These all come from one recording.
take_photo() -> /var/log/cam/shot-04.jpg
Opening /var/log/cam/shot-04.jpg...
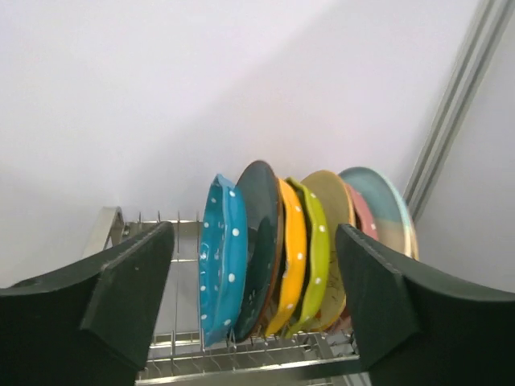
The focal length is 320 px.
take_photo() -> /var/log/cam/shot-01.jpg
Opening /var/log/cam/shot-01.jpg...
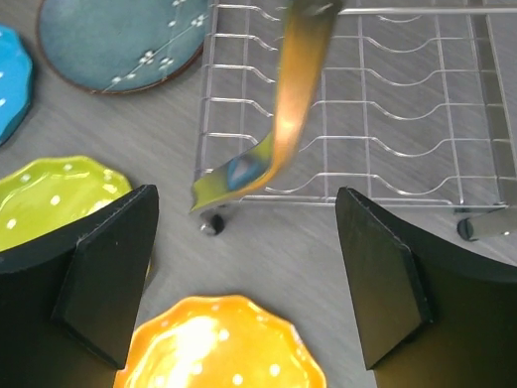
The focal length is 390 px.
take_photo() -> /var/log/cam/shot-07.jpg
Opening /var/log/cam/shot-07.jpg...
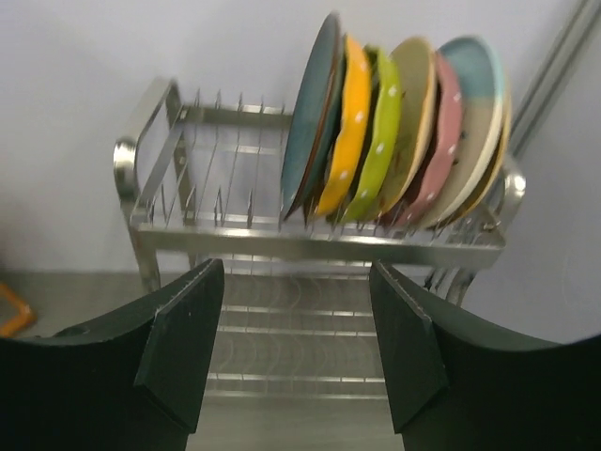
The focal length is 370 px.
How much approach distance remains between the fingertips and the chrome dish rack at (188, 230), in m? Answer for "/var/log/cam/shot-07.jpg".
0.131 m
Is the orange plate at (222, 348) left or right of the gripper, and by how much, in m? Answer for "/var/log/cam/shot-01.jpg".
Left 0.025 m
